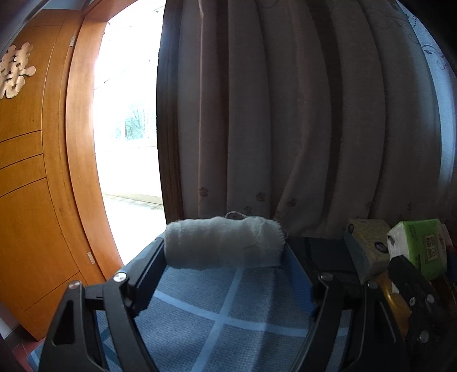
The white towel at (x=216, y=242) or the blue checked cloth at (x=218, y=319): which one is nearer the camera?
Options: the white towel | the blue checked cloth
the white towel
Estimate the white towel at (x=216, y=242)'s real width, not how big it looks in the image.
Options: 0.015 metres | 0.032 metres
0.032 metres
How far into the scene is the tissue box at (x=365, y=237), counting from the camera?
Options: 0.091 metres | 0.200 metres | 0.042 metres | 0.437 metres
0.200 metres
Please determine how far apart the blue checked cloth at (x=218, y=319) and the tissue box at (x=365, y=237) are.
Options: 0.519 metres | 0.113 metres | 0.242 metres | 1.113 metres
0.242 metres
